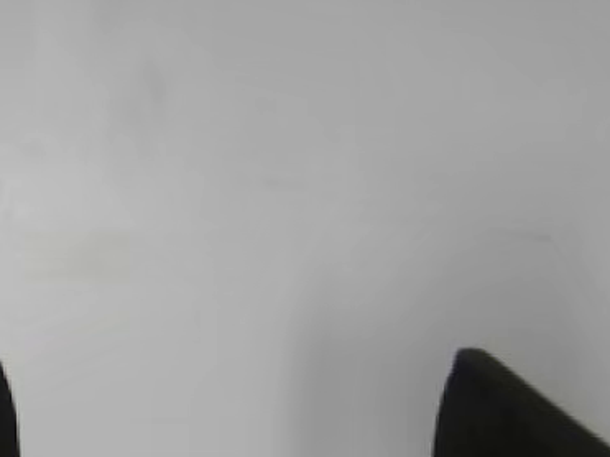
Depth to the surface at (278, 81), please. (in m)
About 0.357 m from the camera.

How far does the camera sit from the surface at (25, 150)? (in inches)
Somewhere near 13.5 in.

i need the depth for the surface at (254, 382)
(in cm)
Roughly 34.8 cm from the viewpoint.

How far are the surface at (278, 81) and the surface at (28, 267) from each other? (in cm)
Looks like 13.6 cm.

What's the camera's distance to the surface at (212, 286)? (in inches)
That's 13.7 in.

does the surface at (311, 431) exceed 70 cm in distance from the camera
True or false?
False

